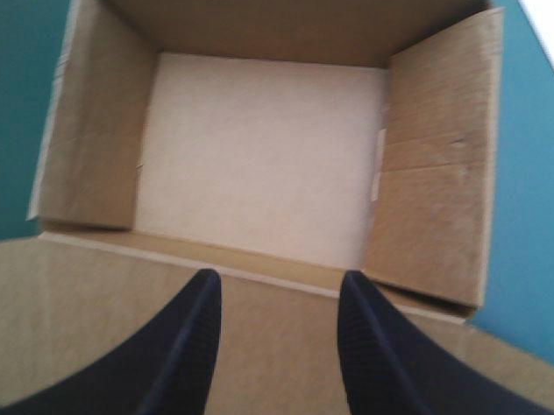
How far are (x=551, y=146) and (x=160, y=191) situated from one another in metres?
0.325

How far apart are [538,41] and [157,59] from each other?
0.334 m

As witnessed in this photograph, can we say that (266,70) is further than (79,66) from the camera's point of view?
Yes

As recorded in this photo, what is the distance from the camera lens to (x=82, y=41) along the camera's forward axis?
12.04 inches

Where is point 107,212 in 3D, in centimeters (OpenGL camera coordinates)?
(-14.1, -0.4, -36.3)

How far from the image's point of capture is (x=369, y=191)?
0.360m

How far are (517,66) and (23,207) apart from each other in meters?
0.461

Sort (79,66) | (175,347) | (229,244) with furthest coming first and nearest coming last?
(229,244), (79,66), (175,347)

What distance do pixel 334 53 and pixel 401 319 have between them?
30.8 centimetres

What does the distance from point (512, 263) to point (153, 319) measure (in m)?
0.314

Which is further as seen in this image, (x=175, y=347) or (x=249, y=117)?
(x=249, y=117)

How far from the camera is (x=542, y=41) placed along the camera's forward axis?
1.139ft

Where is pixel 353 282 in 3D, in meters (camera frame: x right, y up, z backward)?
(0.019, -0.019, -0.111)

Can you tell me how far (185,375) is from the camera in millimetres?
83

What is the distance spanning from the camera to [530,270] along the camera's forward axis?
0.328 meters

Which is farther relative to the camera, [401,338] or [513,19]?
[513,19]

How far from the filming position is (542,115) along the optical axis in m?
0.340

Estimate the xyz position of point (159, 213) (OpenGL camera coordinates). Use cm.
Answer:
(-10.6, -0.5, -39.4)

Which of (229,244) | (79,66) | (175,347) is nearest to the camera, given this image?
(175,347)

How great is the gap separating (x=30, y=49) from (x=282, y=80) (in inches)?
10.81

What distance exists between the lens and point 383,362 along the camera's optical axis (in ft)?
0.267

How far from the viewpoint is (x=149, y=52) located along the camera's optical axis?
397 mm

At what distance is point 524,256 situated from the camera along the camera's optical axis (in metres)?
0.330
